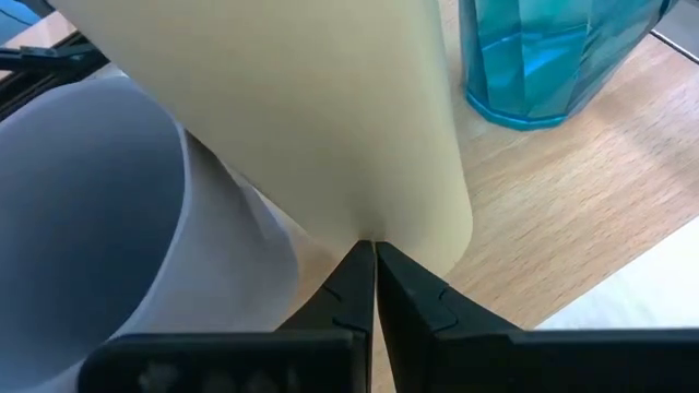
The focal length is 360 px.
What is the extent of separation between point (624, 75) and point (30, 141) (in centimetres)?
25.4

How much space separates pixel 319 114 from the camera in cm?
7.7

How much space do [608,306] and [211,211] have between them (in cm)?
15.7

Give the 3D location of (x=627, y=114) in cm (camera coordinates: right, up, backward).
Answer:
(13.5, 4.0, -17.0)

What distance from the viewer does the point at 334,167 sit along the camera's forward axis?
9.0 centimetres

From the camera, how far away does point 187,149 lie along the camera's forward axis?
8.6 cm

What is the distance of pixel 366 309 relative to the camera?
66 millimetres

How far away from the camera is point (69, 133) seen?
0.119 m

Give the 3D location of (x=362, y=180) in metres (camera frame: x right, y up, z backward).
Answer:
(0.004, 0.004, -0.095)

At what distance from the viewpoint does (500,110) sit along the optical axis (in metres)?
0.171

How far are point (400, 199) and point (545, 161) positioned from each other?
0.105 metres

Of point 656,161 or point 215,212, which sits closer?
point 215,212

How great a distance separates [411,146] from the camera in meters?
0.095

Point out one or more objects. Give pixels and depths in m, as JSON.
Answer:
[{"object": "tumbler", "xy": [546, 55], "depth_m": 0.127}, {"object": "cup", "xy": [283, 109], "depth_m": 0.075}, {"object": "lavender mug", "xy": [89, 207], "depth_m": 0.134}]

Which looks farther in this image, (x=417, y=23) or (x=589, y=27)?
(x=589, y=27)

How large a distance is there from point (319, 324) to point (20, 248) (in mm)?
123

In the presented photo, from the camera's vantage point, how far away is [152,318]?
0.077 meters

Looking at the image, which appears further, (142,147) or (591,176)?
(591,176)
